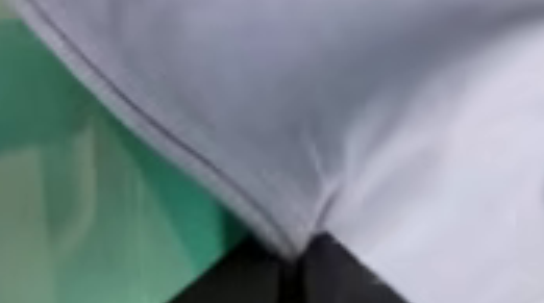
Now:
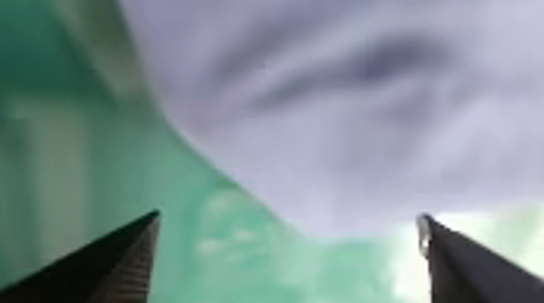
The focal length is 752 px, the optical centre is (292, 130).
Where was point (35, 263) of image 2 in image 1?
out of view
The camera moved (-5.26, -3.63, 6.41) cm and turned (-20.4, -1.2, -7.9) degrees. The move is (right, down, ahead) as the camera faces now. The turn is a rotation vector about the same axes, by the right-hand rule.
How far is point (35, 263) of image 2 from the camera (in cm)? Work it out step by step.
Match in image 1: out of view, so can't triangulate
Estimated depth: about 22.2 cm
